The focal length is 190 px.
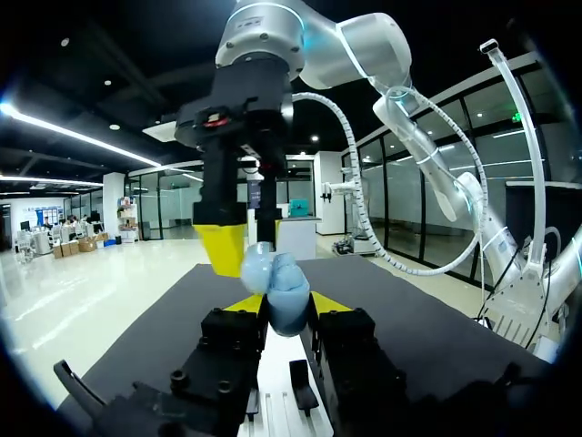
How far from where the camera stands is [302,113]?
3.346 m

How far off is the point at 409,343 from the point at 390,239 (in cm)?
357.3

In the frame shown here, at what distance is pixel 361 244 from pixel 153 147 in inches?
210.67

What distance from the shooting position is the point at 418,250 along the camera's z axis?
2.579 metres

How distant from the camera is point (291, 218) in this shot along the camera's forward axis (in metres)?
2.845

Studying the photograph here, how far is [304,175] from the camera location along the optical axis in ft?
17.070

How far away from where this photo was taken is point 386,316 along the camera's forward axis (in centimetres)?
31.5

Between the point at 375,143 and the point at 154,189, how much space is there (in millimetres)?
6131

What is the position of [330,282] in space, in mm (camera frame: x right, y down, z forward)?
(105, 173, 519)

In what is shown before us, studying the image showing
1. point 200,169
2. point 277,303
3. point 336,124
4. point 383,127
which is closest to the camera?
point 277,303

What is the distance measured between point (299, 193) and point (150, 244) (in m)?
4.353

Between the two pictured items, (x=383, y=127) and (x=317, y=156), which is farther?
(x=317, y=156)

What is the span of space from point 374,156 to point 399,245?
6.418 feet

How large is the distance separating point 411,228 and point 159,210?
627.1cm

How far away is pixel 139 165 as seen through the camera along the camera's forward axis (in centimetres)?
431.1

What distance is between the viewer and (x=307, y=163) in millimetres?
5200

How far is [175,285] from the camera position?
48.5 cm

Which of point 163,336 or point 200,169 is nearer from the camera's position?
point 163,336

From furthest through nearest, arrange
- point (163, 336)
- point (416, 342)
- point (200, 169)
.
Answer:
point (200, 169), point (163, 336), point (416, 342)

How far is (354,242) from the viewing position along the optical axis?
3001 mm

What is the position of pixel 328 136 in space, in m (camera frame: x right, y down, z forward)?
(0.845, -2.066, 4.250)

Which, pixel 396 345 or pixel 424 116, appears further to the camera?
pixel 424 116

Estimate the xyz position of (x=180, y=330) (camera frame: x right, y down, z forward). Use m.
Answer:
(-0.213, 0.206, 0.272)
